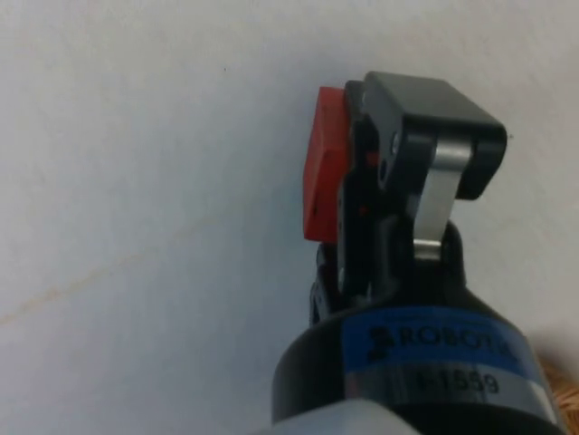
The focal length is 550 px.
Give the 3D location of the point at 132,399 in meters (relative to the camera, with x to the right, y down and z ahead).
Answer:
(-0.118, 0.128, 0.413)

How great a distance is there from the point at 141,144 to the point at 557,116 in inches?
8.52

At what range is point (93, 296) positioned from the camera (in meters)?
0.36

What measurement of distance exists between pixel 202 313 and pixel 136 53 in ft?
0.56

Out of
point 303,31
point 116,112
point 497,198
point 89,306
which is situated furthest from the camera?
point 89,306

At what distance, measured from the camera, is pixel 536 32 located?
0.26m

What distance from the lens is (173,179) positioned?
1.007ft

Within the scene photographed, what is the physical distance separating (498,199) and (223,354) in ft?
0.68

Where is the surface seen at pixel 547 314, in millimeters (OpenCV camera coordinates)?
(166, 57, 360)

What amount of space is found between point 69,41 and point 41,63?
2.0 centimetres

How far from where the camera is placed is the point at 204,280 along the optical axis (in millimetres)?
348

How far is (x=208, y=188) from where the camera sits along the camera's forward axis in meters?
0.31

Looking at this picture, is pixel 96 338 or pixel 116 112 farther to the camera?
pixel 96 338

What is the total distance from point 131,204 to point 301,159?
0.10 meters

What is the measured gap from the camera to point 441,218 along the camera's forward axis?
15.0cm

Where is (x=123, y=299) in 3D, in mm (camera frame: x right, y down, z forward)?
(-108, 47, 357)

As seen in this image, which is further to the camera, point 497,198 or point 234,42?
point 497,198

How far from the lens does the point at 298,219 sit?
32.0cm

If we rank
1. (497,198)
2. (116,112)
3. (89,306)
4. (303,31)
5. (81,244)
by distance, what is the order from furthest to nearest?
1. (89,306)
2. (81,244)
3. (497,198)
4. (116,112)
5. (303,31)

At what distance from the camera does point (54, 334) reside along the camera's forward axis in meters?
0.38

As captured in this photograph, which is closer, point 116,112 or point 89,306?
point 116,112

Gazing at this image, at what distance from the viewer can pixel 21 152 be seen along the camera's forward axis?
0.30 meters
